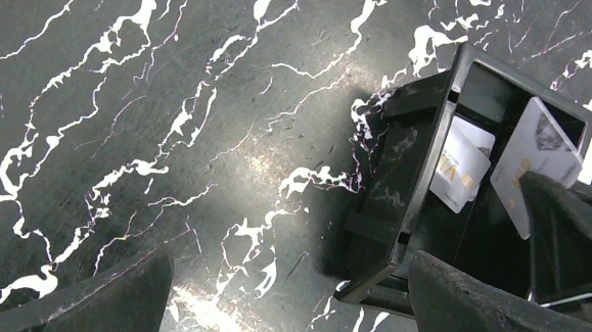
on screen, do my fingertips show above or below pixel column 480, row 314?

The fingertips appear above pixel column 480, row 314 in the photo.

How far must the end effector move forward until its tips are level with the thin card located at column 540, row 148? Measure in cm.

Still 9.7 centimetres.

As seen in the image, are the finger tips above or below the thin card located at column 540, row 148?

The finger tips appear below the thin card located at column 540, row 148 in the image.

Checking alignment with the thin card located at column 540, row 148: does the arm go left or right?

From what I can see, right.

